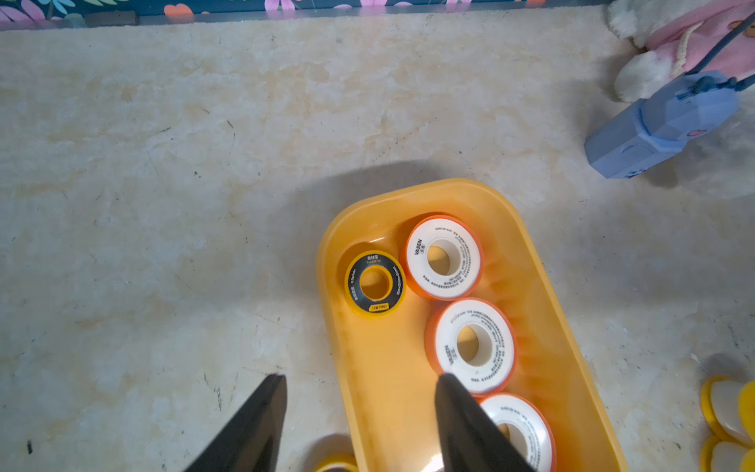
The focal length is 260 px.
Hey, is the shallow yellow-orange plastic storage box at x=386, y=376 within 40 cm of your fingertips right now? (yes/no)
yes

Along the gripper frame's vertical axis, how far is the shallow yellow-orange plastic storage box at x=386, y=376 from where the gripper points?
down by 11.2 cm

